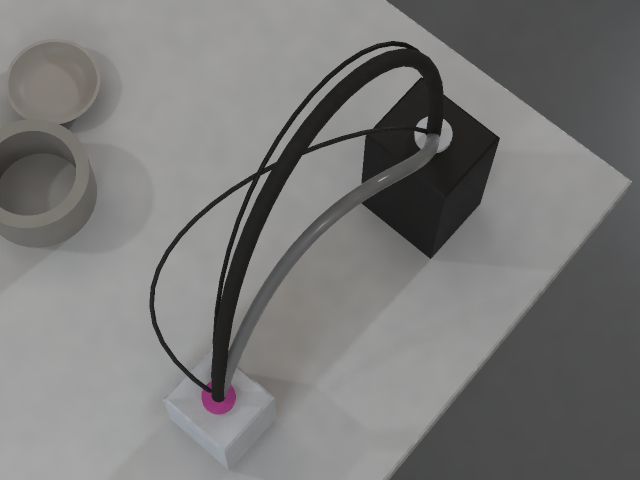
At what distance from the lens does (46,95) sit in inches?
51.09

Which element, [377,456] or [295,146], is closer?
[295,146]

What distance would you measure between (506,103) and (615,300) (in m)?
0.845

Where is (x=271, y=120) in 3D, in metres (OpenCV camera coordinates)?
(-0.042, -0.105, 1.296)

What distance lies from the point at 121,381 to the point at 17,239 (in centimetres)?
15.0

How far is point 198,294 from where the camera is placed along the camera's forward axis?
48.86 inches

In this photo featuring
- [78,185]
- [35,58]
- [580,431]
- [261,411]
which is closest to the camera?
[261,411]

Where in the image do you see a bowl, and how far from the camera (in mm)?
(52, 81), 1302 mm

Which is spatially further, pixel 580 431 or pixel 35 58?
pixel 580 431

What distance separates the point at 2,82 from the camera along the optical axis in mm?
1306

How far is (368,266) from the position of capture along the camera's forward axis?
4.102ft

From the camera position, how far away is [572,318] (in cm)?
207.4

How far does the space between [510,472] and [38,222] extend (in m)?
0.984

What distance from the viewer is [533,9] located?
2.239 metres

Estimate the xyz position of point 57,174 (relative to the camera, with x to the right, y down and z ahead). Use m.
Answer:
(-0.226, -0.056, 1.277)

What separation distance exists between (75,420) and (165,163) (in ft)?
0.773

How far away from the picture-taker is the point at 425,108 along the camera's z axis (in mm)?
1143

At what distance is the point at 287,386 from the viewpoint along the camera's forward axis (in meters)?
1.215
